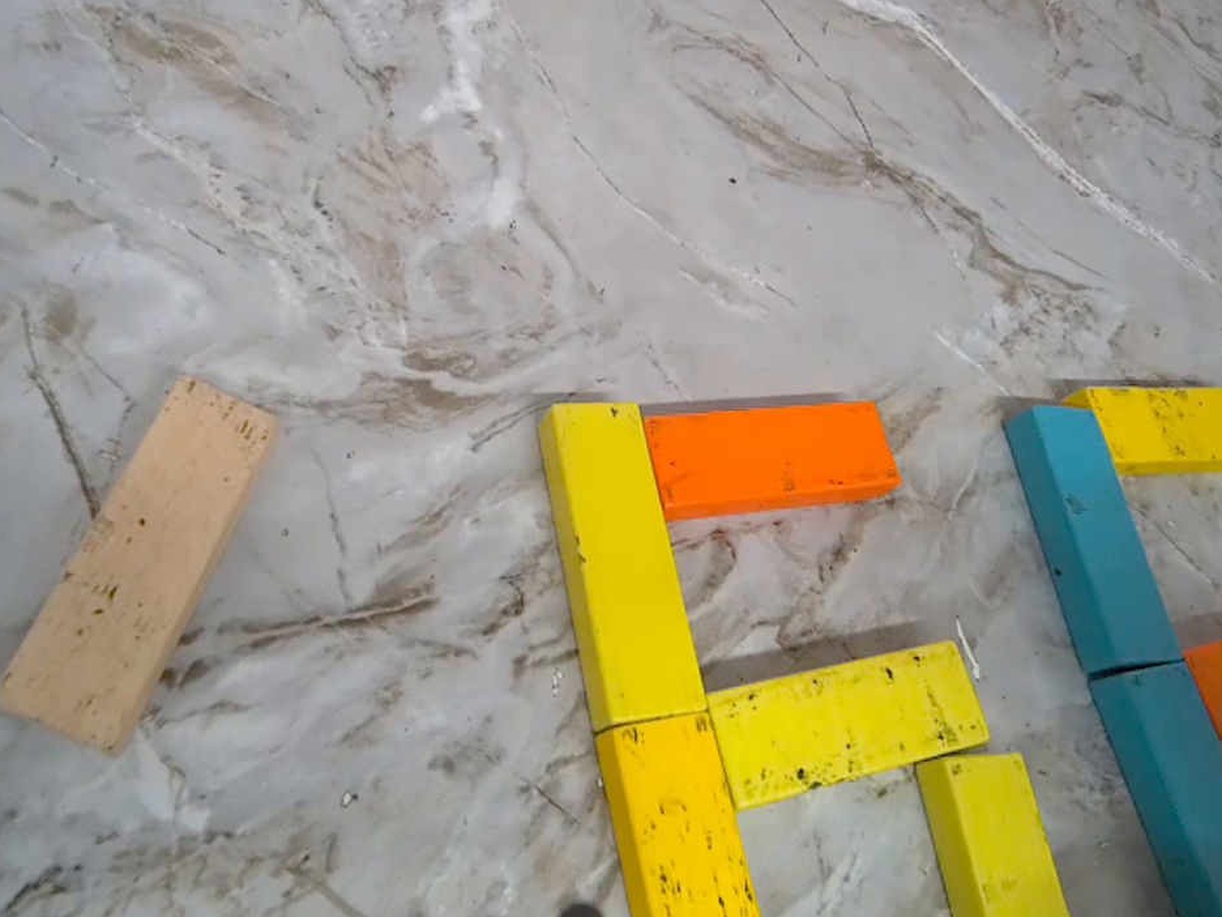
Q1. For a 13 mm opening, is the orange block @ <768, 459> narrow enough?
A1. no

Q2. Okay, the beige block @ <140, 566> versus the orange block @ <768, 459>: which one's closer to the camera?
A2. the beige block

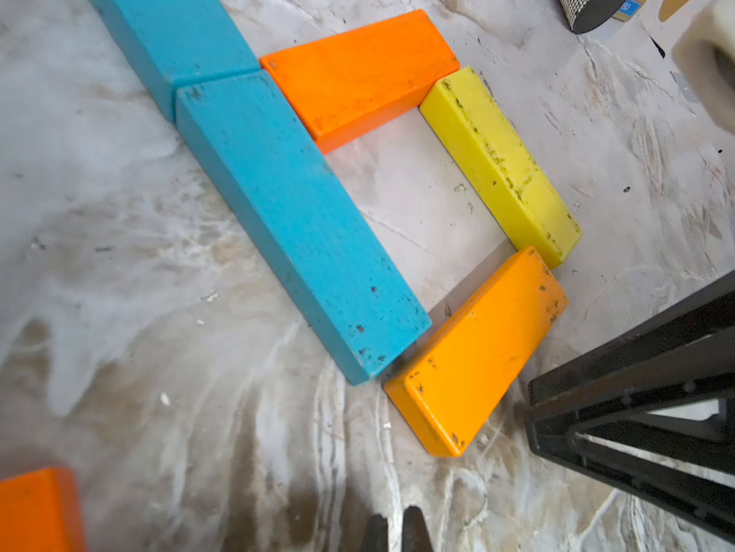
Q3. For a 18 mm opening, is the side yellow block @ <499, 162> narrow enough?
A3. no

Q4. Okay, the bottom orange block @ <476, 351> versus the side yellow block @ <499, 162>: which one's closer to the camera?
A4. the bottom orange block

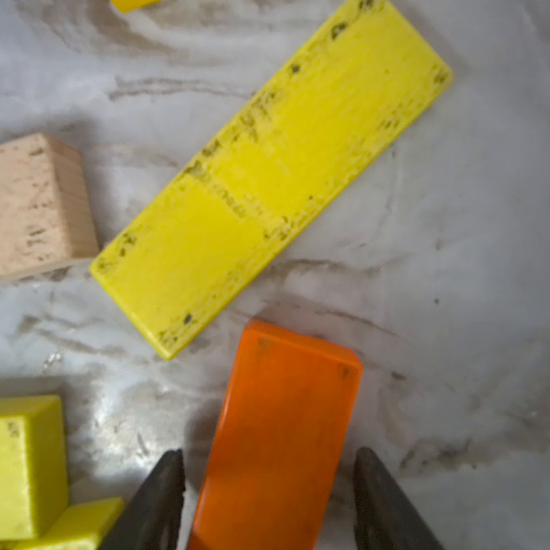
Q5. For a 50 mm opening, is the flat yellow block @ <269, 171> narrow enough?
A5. yes

